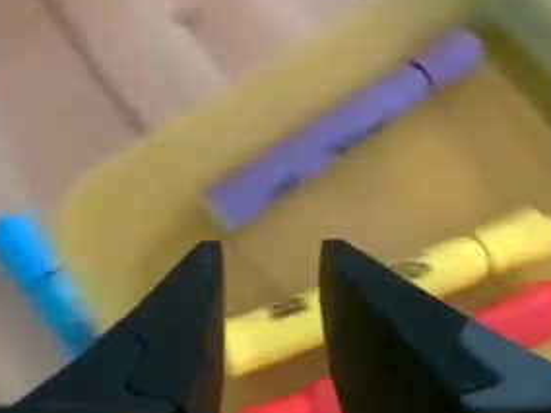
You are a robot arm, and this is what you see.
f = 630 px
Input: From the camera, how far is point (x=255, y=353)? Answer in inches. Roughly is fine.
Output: 8 in.
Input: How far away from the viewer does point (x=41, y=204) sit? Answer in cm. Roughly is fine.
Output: It's about 23 cm away.
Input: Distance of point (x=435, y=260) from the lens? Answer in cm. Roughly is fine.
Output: It's about 22 cm away.
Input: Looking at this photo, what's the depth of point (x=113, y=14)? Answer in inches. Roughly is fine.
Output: Depth: 10 in.
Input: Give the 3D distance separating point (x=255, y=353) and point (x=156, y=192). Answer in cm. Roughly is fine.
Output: 6 cm or so.
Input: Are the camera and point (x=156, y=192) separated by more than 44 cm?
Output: No.
